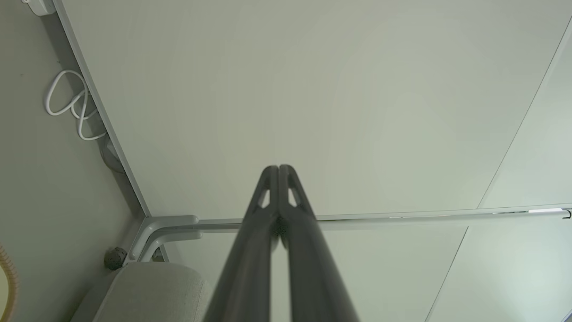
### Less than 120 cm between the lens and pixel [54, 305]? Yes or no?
Yes.

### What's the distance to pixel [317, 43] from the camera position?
61.8 cm.

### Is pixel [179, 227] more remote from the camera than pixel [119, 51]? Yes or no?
Yes.

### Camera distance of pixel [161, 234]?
97.0 cm.

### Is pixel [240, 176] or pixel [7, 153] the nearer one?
Pixel [7, 153].

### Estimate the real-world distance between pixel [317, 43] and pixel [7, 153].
71.1 cm.

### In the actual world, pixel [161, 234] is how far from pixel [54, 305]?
39.2 cm.

